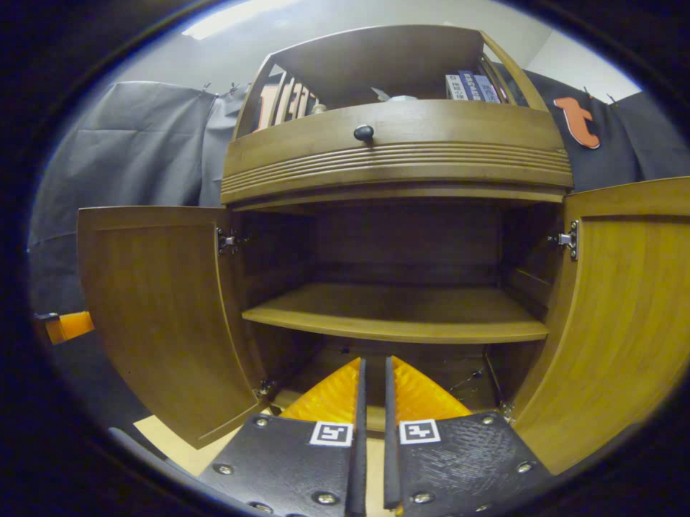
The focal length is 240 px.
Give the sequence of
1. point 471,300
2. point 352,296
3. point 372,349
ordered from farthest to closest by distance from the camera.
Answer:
point 372,349 → point 352,296 → point 471,300

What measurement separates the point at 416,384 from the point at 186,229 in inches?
14.42

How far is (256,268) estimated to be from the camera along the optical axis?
0.43 meters

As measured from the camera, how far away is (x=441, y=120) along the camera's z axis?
217mm

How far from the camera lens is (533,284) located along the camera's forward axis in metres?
0.29

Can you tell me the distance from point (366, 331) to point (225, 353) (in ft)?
0.87

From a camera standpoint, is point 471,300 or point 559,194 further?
point 471,300

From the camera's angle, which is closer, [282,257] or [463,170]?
[463,170]

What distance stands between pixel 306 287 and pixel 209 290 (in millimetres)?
257

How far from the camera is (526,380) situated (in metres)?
0.24

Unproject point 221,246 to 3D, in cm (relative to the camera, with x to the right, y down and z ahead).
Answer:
(-20.8, -2.3, 35.0)

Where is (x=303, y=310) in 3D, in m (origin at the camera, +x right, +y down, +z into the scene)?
(-0.076, 0.104, 0.400)

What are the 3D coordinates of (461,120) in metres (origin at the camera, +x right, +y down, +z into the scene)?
(0.135, -0.195, 0.208)

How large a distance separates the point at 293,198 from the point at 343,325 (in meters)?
0.22

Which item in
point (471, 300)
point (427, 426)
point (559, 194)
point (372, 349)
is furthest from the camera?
point (372, 349)

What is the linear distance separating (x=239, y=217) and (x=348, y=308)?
0.27 metres

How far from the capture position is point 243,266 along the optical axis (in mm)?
399

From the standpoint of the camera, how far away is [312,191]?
293 millimetres

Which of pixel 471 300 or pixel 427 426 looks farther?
pixel 471 300

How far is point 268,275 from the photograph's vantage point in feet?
1.53

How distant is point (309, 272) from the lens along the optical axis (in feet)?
2.07

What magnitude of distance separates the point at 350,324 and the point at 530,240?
13.64 inches

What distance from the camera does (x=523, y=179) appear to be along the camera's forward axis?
189 mm
